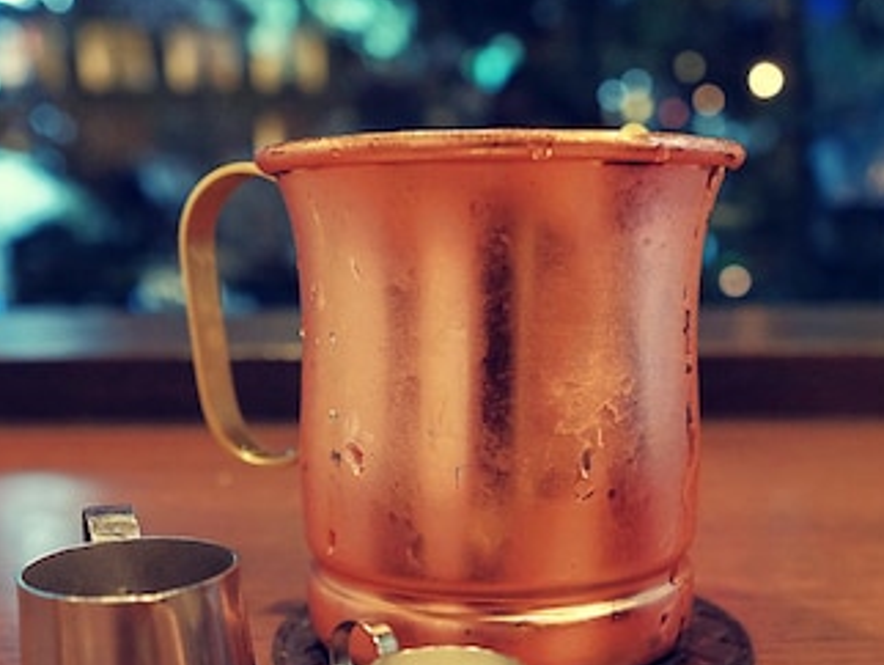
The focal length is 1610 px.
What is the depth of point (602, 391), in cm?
29.5
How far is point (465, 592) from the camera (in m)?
0.30
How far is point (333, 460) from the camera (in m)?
0.31
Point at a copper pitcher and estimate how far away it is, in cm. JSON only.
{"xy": [490, 383], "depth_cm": 29.0}
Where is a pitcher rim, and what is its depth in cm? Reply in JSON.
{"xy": [501, 147], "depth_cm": 27.5}
